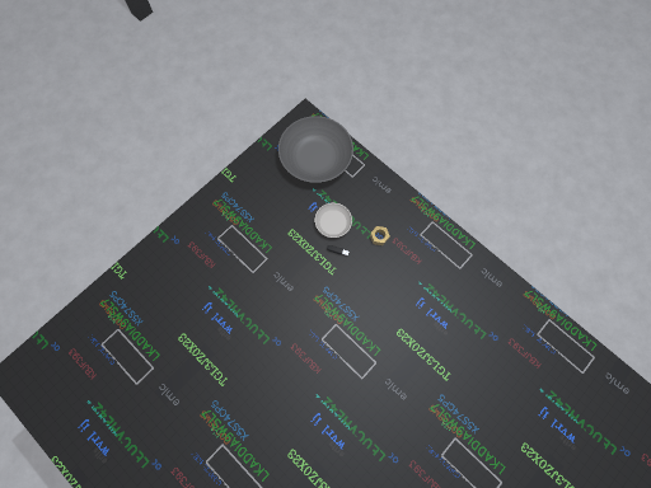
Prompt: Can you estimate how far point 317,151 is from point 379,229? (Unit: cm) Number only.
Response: 21.5

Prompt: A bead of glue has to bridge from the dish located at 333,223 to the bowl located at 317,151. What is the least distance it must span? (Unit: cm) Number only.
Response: 4.3

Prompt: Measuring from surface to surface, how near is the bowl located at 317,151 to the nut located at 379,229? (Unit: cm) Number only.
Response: 12.5

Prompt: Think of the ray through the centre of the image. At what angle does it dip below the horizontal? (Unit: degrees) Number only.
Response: 72

